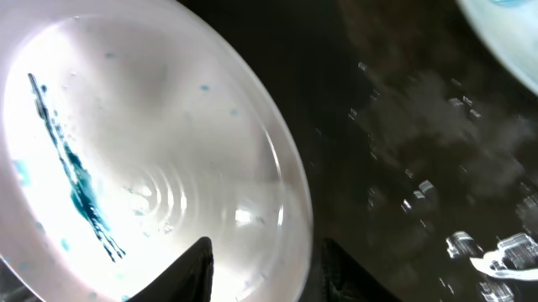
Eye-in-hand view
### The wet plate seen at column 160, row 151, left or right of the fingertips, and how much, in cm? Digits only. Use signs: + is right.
-4.9

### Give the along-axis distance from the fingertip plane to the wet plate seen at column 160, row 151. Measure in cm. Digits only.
4.2

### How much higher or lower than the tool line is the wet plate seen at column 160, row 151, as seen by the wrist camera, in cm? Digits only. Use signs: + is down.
-1.8

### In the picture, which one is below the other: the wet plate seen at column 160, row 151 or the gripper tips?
the gripper tips

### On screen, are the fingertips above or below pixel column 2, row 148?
below

